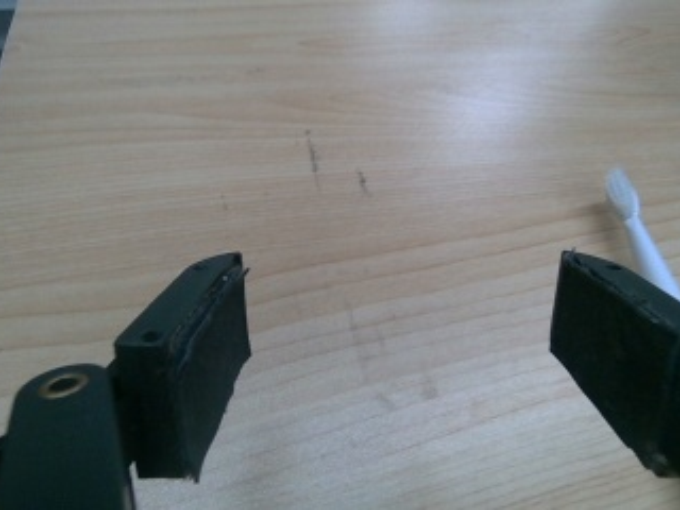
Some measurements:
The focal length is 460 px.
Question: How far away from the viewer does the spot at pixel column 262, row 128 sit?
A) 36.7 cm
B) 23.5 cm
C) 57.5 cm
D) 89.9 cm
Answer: B

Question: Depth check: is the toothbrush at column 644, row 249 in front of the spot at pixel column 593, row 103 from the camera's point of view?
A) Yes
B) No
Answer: A

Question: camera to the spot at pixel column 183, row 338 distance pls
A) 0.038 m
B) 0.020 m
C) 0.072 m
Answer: C

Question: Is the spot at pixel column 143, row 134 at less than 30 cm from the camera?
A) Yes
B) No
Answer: A

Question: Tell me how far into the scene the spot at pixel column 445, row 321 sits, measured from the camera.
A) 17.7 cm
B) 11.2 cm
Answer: A

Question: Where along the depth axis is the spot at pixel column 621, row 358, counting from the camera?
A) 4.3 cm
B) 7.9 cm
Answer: B

